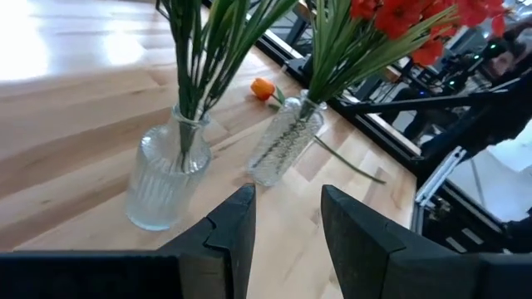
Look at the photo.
Operator: Suppose the orange bloom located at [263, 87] is pushed on its right side, camera view. Does it slide toward the vase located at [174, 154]?
Robot: Yes.
Operator: If the vase were removed, would the number of items to the left of the gripper, from the camera's view, go down?
Robot: Yes.
Operator: Applying a synthetic depth-of-field filter focused right near the lens, which would lose less detail, the orange bloom or the vase?
Robot: The vase.
Operator: Would the orange bloom need a longer hook than the vase to pull it in to the camera?
Robot: Yes.
